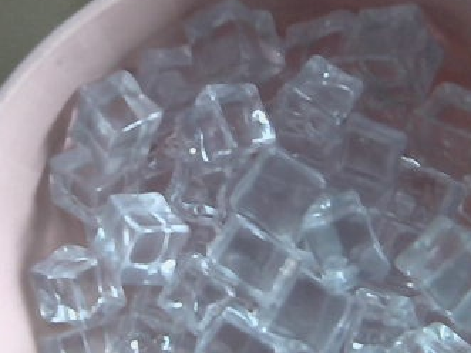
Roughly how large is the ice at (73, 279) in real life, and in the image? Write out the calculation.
True span ≈ 2.8 cm
Opposite edges: (61, 246), (89, 324)
Span in pixels = √((89 − 61)² + (324 − 246)²) = 83 px
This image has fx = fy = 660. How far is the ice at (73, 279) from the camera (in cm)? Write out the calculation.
Depth = focal length × true span / span in pixels = 660 × 2.8 / 83 = 22.3 cm
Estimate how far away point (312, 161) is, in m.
0.208
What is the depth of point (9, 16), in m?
0.269
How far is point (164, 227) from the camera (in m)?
0.212
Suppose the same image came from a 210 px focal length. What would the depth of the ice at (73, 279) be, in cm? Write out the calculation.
Depth = focal length × true span / span in pixels = 210 × 2.8 / 83 = 7.1 cm
